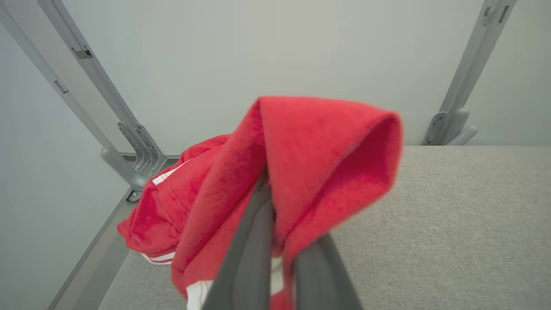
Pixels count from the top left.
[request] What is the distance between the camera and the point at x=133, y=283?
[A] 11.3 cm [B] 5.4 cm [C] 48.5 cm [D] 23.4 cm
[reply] [D] 23.4 cm
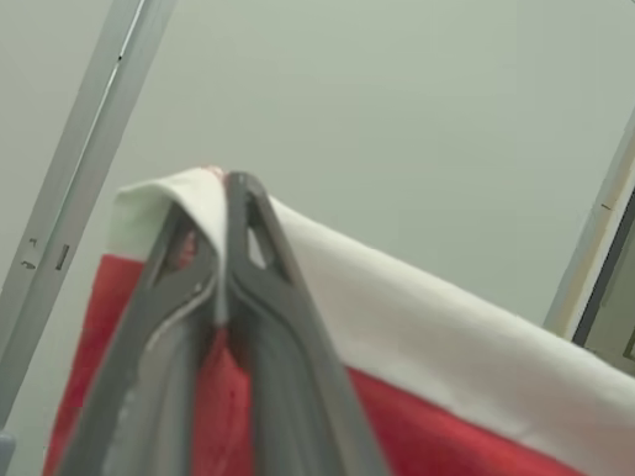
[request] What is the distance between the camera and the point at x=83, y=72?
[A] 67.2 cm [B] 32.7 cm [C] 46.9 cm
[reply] [A] 67.2 cm
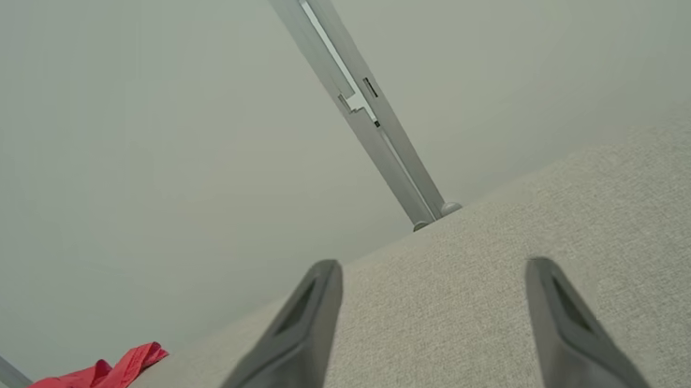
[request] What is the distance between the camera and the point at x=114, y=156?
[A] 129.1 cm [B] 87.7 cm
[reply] [B] 87.7 cm
